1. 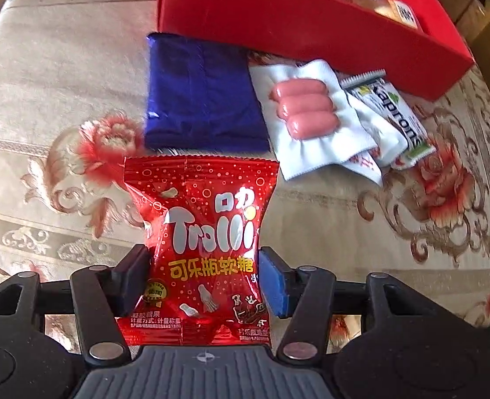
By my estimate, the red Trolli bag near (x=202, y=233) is 14.5 centimetres from the camera.
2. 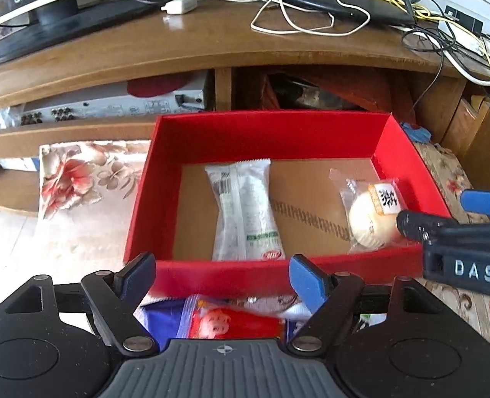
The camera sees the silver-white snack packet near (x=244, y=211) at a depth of 27.1 centimetres.
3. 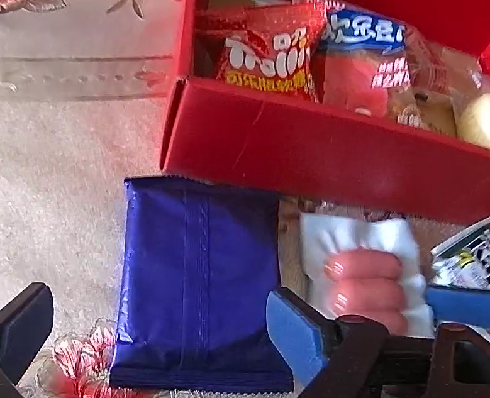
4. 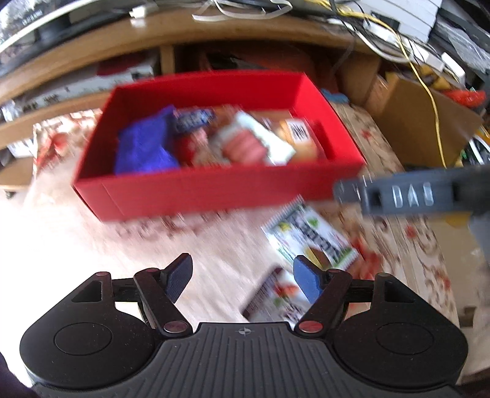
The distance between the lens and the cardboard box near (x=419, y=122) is 38.3 centimetres.
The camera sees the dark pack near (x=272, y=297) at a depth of 19.9 centimetres.
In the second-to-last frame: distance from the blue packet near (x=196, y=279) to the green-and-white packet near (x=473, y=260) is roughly 15.9 centimetres
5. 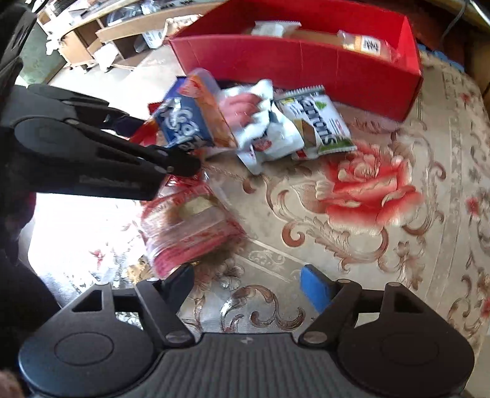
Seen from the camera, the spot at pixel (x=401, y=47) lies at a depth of 21.2 centimetres.
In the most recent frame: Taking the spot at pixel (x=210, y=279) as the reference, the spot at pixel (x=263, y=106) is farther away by 4.0 centimetres.
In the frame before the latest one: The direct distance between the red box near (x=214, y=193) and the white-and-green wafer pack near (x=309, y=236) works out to 9.9 centimetres.
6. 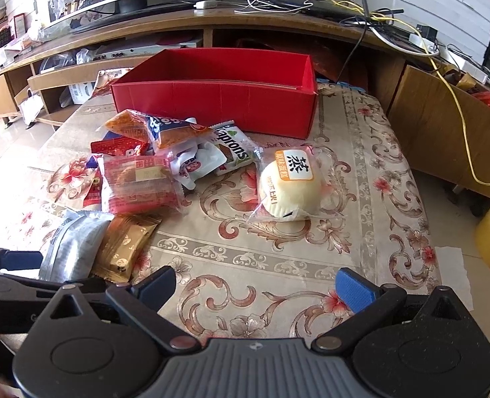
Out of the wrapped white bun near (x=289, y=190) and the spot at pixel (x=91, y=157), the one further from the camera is the spot at pixel (x=91, y=157).
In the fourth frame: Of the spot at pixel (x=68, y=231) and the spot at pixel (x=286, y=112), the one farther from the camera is the spot at pixel (x=286, y=112).
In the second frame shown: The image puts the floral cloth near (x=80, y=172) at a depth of 33.6 centimetres.
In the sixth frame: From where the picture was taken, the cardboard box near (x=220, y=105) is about 29.6 centimetres away.
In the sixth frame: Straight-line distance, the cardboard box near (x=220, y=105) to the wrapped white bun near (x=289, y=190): 15.9 centimetres.
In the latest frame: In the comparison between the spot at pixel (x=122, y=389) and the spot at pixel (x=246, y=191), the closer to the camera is the spot at pixel (x=122, y=389).
